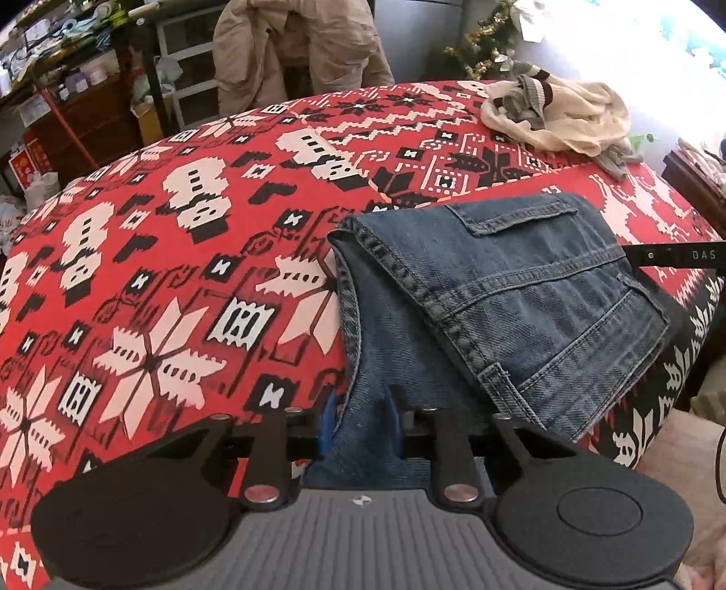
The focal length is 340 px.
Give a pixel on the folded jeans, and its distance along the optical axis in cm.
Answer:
[521,290], 18.2 cm

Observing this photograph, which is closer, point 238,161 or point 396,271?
point 396,271

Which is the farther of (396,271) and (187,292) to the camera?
(187,292)

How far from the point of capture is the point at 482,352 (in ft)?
0.520

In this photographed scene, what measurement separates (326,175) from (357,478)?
255mm

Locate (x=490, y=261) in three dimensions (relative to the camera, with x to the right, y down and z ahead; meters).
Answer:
(0.077, -0.033, 0.193)

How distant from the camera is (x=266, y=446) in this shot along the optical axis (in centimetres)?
7.7

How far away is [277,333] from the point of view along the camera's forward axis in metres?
0.197

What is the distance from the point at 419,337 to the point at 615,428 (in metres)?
0.149

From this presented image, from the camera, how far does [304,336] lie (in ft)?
0.645

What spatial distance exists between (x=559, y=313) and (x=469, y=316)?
62 millimetres

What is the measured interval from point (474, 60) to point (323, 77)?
32.53 inches

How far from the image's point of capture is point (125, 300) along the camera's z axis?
0.206 meters

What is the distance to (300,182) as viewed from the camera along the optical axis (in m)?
0.284

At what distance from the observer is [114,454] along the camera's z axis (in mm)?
145

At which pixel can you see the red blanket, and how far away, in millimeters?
[182,227], 249 millimeters

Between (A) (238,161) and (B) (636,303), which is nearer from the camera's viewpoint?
(B) (636,303)

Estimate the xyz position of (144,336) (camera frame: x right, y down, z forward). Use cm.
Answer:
(-14.4, 1.4, 19.0)

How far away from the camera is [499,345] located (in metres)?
0.160
